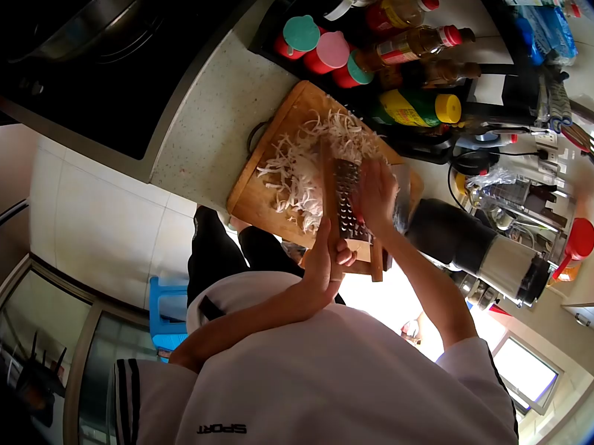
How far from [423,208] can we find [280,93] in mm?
544

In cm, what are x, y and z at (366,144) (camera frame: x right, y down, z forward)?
(16.0, -18.0, 48.9)

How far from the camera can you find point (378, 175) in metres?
0.329

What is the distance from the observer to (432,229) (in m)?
0.583

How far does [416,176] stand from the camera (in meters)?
0.600

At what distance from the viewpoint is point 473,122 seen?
284mm

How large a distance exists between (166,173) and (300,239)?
0.330m

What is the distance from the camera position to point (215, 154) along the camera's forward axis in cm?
42.1

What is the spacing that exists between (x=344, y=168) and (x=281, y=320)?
302mm

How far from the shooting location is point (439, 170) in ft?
2.288

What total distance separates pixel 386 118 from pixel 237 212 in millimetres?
393

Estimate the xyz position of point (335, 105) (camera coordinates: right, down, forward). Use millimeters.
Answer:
(78, -248, 434)

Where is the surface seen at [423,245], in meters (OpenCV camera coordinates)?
(0.390, 0.074, 0.627)

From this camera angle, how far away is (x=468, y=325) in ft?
0.866

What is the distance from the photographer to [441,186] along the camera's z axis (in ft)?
2.368

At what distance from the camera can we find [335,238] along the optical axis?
359 millimetres

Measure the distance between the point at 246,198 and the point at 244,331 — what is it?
264mm
